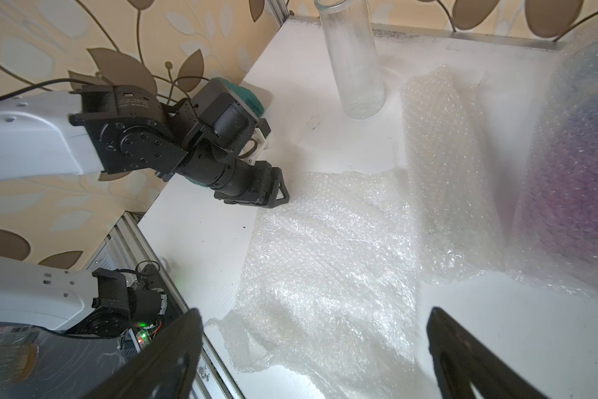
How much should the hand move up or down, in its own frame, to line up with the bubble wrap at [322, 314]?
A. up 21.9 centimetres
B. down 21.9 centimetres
B
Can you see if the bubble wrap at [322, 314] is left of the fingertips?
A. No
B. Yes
A
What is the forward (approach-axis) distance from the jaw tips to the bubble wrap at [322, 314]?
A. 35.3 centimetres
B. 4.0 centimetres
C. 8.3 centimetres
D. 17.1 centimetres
D
